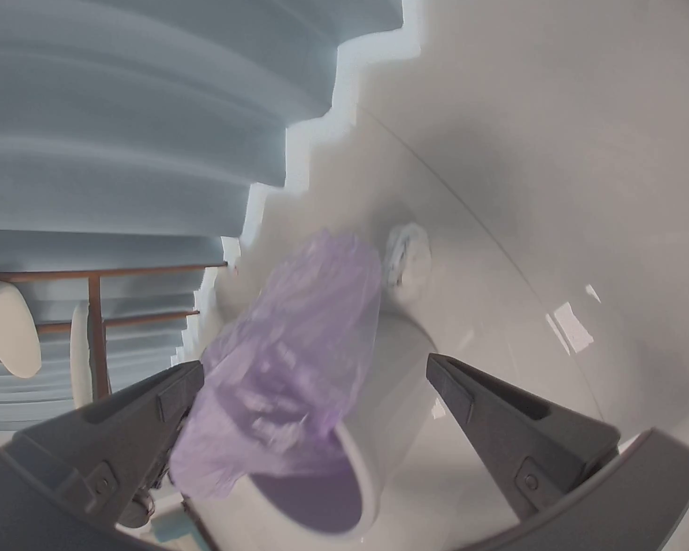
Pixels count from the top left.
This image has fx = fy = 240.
Tell me if the point at [445, 123] is farther away than the point at [149, 263].
No

Tell me if the point at [482, 141] is farther away than the point at [220, 151].
No

Tell me if the point at [238, 145] is farther away than the point at [193, 335].
No

How far back from the lens is the point at [430, 88]? In inches, please.
11.1 inches

Report the point-to-point distance between the point at [238, 145] and the point at [430, 88]. In inches, please.
12.8 inches

how far apart the point at [149, 263] and the point at [445, 123]
In inches, please.
27.1 inches

